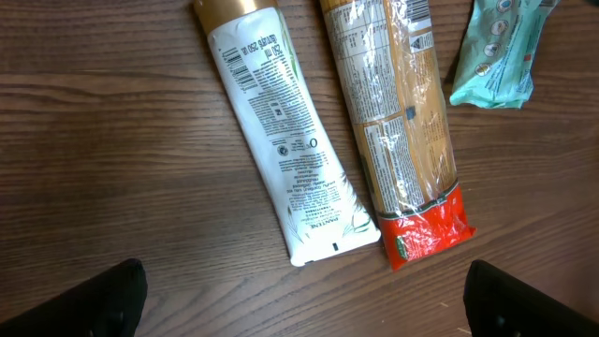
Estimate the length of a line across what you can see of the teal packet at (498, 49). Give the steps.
Actual size: about 6.3 cm
Edge pixels: (463, 40), (533, 59)
Apparent size = sqrt((533 - 463)^2 + (59 - 40)^2) = 73 px
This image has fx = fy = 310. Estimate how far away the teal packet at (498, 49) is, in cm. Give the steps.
Depth = focal length * actual size / apparent size = 310 * 6.3 / 73 = 26.8 cm
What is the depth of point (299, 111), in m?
0.193
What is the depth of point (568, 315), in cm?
6.3
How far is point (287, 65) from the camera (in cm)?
18.3
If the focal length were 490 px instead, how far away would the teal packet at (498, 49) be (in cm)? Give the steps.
Depth = focal length * actual size / apparent size = 490 * 6.3 / 73 = 42.3 cm
